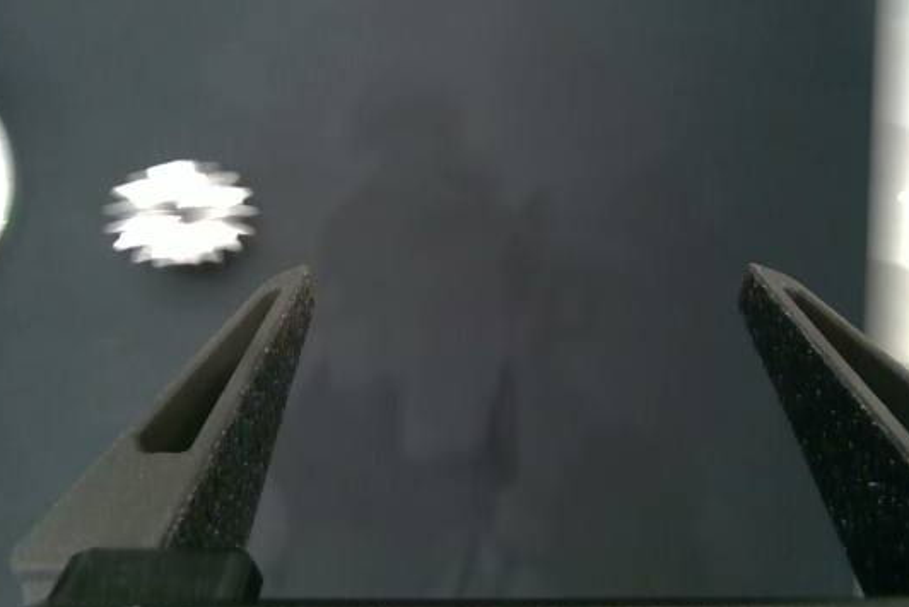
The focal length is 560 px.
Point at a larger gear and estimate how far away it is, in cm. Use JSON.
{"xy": [178, 216], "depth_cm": 27.6}
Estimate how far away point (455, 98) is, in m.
0.322
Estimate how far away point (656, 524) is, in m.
0.331
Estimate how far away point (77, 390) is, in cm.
26.4
